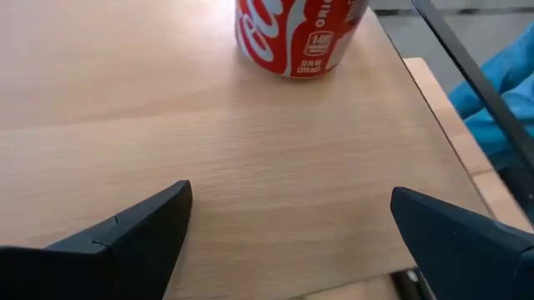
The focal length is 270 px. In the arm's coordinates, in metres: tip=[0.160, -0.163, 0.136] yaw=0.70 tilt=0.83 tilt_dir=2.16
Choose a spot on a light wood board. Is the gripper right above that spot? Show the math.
Light wood board: pixel (249, 150)
Where the gripper would land: (294, 200)
Error right in the picture ≈ -0.020 m
Error up in the picture ≈ 0.022 m
Picture right, in the arm's axes = (cos(yaw), sin(yaw)) = (cos(0.70), sin(0.70)) = (0.765, 0.644)
Picture up, in the arm's axes = (-sin(yaw), cos(yaw)) = (-0.644, 0.765)
Move = error right * picture right + error up * picture up = -0.020 * (0.765, 0.644) + 0.022 * (-0.644, 0.765) = (-0.029, 0.004) m
New position = tip + move = (0.160, -0.163) + (-0.029, 0.004) = (0.131, -0.159) m
Distance to move = sqrt((-0.029)^2 + 0.004^2) = 0.029 m
Lined up (within 0.02 m)? 0.029 >= 0.02, so no
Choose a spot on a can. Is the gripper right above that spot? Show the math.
Can: pixel (297, 37)
Where the gripper would land: (294, 200)
Error right in the picture ≈ -0.003 m
Error up in the picture ≈ 0.065 m
Picture right, in the arm's axes = (cos(yaw), sin(yaw)) = (cos(0.70), sin(0.70)) = (0.765, 0.644)
Picture up, in the arm's axes = (-sin(yaw), cos(yaw)) = (-0.644, 0.765)
Move = error right * picture right + error up * picture up = -0.003 * (0.765, 0.644) + 0.065 * (-0.644, 0.765) = (-0.044, 0.048) m
New position = tip + move = (0.160, -0.163) + (-0.044, 0.048) = (0.116, -0.115) m
Distance to move = sqrt((-0.044)^2 + 0.048^2) = 0.065 m
Lined up (within 0.02 m)? 0.065 >= 0.02, so no
